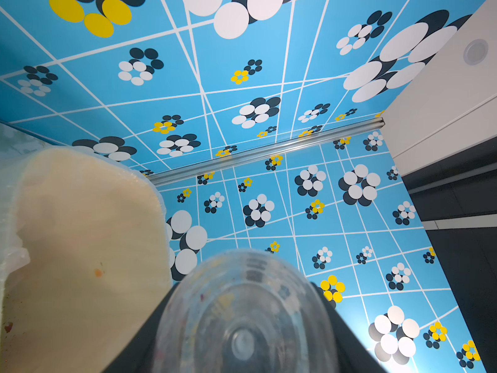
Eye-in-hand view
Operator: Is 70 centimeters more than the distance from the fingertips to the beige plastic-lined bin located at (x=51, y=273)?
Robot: yes
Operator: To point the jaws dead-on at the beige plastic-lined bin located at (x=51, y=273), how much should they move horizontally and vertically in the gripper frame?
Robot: left by 27.1 centimeters and down by 16.5 centimeters
